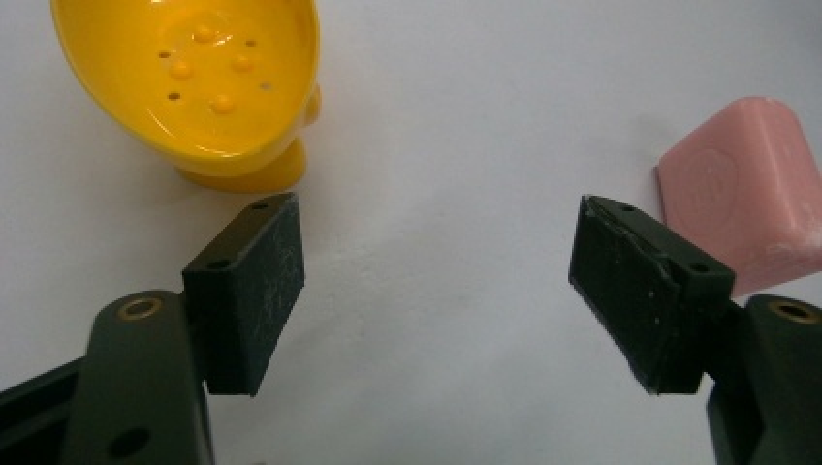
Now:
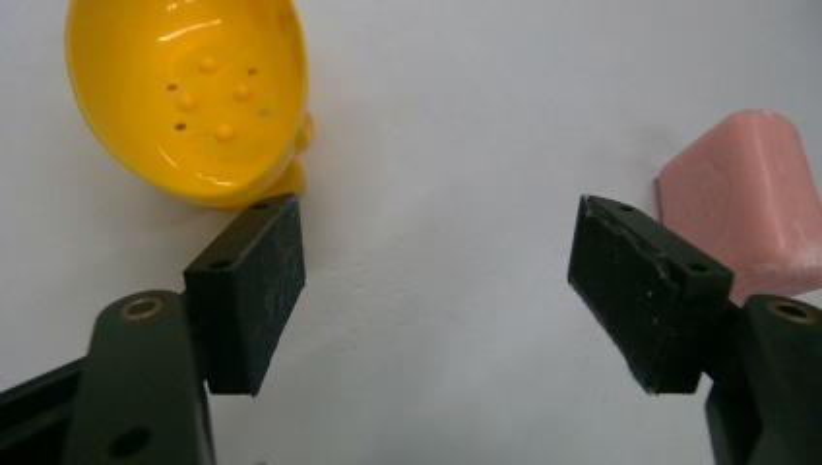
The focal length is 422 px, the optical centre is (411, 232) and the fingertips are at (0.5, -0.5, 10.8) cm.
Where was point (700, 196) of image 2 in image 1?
[705, 182]
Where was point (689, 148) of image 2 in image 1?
[690, 135]
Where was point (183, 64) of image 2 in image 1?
[176, 31]
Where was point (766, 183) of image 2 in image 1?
[773, 165]
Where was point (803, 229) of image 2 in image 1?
[812, 210]
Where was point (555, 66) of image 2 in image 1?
[554, 57]
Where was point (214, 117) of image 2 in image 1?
[211, 87]
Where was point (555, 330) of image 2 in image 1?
[554, 322]
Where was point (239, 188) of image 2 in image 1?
[240, 160]
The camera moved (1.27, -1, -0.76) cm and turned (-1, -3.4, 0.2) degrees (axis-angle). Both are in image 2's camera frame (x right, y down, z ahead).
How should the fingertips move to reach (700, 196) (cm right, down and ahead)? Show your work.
Same point in image 1: (705, 182)
Lens distortion: small
Without the rotation = (705, 182) rotated by (1, 3.4, -0.2) degrees = (744, 171)
Shift in x = 744 − 700 = 44 px
Pixels from centre = 744 − 411 = 333 px
Depth = (focal length × move right − pixels from centre × move ahead) ÷ shift = (422 × 1.27 − 333 × (-0.76)) ÷ 44 = (535.94 − (-253.08)) ÷ 44 = 789.02 ÷ 44 = 17.9 cm
Right of the camera = (x − centre x) × depth ÷ focal length = (700 − 411) × 17.9 ÷ 422 = 12.3 cm
Down from the camera = (y − centre y) × depth ÷ focal length = (196 − 232) × 17.9 ÷ 422 = -1.5 cm
Offset = (right, down, depth) − fingertips = (12.3, -1.5, 17.9) − (0.5, -0.5, 10.8) = (11.8, -1.0, 7.1) cm
Would the fingertips close on that exact spot? no
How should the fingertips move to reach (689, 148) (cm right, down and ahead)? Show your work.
Same point in image 1: (690, 135)
Lens distortion: small
Without the rotation = (690, 135) rotated by (1, 3.4, -0.2) degrees = (728, 122)
Shift in x = 728 − 689 = 39 px
Pixels from centre = 728 − 411 = 317 px
Depth = (focal length × move right − pixels from centre × move ahead) ÷ shift = (422 × 1.27 − 317 × (-0.76)) ÷ 39 = (535.94 − (-240.92)) ÷ 39 = 776.86 ÷ 39 = 19.9 cm
Right of the camera = (x − centre x) × depth ÷ focal length = (689 − 411) × 19.9 ÷ 422 = 13.1 cm
Down from the camera = (y − centre y) × depth ÷ focal length = (148 − 232) × 19.9 ÷ 422 = -4.0 cm
Offset = (right, down, depth) − fingertips = (13.1, -4.0, 19.9) − (0.5, -0.5, 10.8) = (12.6, -3.5, 9.1) cm
Would the fingertips close on that exact spot? no
